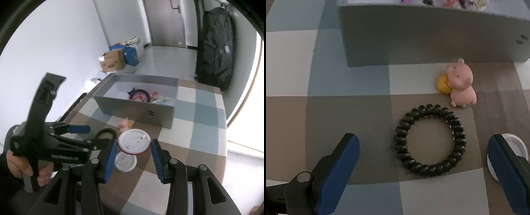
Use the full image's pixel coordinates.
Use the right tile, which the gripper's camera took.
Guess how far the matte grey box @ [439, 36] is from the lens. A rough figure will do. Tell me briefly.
About 12 cm.
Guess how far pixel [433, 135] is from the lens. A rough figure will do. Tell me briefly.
About 14 cm.
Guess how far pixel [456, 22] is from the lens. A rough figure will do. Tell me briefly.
About 11 cm.
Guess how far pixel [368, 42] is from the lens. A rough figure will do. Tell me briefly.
About 12 cm.
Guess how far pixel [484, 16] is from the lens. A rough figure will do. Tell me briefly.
About 10 cm.
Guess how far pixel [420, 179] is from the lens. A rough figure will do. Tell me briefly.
About 12 cm.
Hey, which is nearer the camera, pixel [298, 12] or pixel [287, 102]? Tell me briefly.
Pixel [287, 102] is the nearer one.
